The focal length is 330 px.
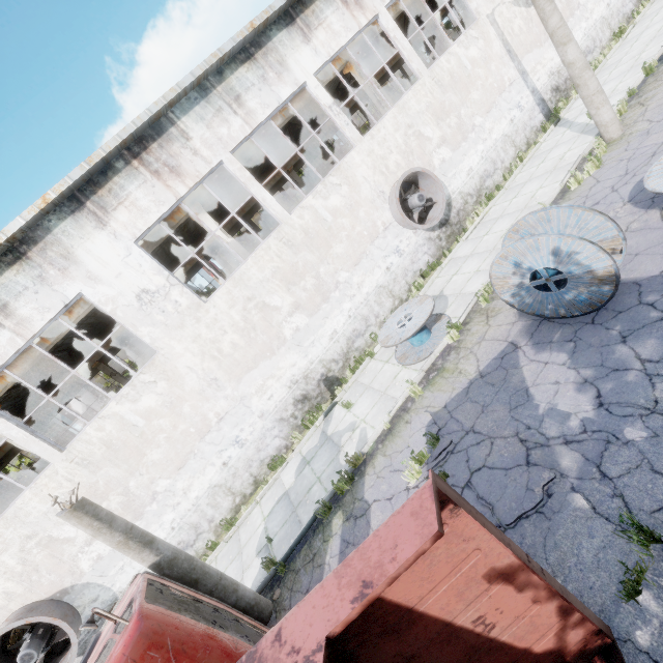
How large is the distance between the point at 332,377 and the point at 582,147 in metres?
11.7

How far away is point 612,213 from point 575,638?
28.2ft

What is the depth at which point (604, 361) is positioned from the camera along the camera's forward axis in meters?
5.55

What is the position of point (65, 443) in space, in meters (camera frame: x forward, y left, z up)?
(24.62, 19.74, -8.35)

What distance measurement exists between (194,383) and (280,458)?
3.71 m

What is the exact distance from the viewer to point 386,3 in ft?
39.8

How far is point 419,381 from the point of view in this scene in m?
8.88

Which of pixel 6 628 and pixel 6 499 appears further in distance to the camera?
pixel 6 499

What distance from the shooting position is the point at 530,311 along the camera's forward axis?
7.09 m

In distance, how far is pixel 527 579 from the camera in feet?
9.50

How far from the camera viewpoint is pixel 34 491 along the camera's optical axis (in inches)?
361

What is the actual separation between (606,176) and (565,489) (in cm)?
895

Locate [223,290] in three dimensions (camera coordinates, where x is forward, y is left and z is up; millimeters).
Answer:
(10625, 3470, 1312)

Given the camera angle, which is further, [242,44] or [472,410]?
[242,44]

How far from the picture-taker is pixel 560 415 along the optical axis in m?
5.45

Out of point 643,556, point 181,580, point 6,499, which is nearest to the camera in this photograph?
point 643,556

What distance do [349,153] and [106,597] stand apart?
53.2 ft

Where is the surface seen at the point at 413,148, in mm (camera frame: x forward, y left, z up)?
(12805, -3181, 7063)

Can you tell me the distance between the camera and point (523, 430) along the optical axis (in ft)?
18.9

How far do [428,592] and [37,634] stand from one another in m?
12.6

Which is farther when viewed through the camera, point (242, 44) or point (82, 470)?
point (242, 44)

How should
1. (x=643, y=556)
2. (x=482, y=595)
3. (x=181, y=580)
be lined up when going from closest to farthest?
(x=482, y=595), (x=643, y=556), (x=181, y=580)

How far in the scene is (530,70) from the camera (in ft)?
48.1
